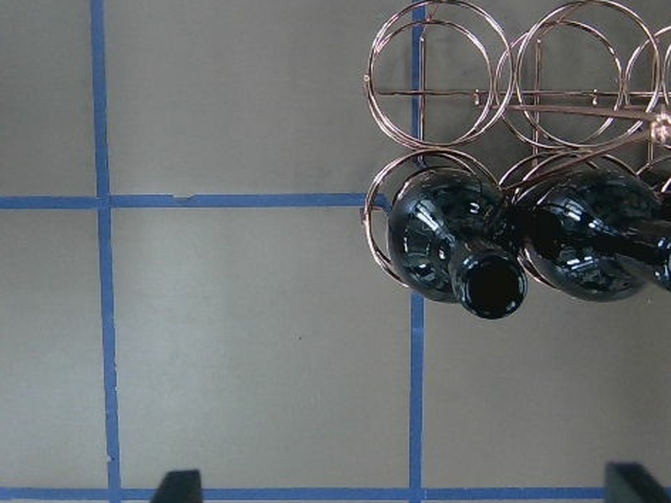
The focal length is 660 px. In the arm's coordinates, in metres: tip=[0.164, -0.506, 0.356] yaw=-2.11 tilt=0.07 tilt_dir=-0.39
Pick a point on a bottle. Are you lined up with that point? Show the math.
Bottle: at (465, 245)
Where the gripper would land: (371, 291)
Offset right in the image ≈ 0.038 m
Offset up in the image ≈ 0.048 m
Image right, in the arm's axes = (cos(yaw), sin(yaw)) = (cos(-2.11), sin(-2.11)) = (-0.513, -0.858)
Image up, in the arm's axes = (-sin(yaw), cos(yaw)) = (0.858, -0.513)
Move = offset right · image right + offset up · image up = 0.038 · (-0.513, -0.858) + 0.048 · (0.858, -0.513) = (0.022, -0.057) m
New position = tip + move = (0.164, -0.506) + (0.022, -0.057) = (0.186, -0.563) m
Distance to move = √(0.022² + (-0.057)²) = 0.061 m
Lined up (within 0.02 m)? 0.061 ≥ 0.02, so no
